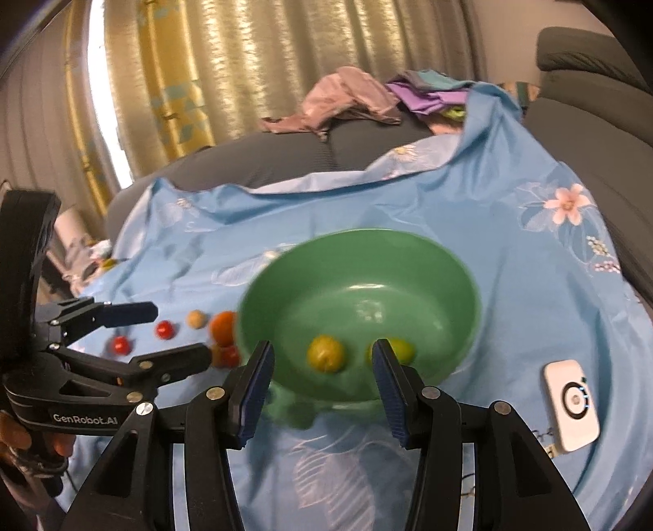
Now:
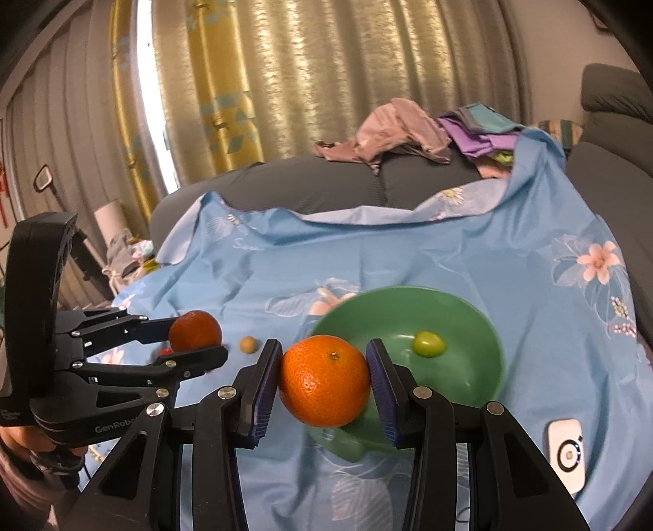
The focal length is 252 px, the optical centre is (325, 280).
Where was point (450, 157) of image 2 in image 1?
[400, 117]
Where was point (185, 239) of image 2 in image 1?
[139, 230]
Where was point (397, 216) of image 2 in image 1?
[347, 179]
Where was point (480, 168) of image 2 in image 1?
[433, 126]
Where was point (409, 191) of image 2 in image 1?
[359, 153]
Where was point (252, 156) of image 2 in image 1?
[203, 143]
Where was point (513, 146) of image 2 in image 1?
[464, 101]
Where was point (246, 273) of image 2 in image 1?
[196, 252]
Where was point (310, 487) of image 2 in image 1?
[268, 468]
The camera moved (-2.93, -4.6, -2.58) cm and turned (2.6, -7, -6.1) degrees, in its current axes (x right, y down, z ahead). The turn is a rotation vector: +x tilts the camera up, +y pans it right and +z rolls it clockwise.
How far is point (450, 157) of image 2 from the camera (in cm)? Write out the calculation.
In image 1: (400, 117)
Lens distortion: too large to triangulate
Estimated depth ≈ 54.3 cm
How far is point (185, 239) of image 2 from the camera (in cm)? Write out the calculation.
In image 1: (139, 230)
Lens distortion: too large to triangulate
Estimated depth ≈ 67.2 cm
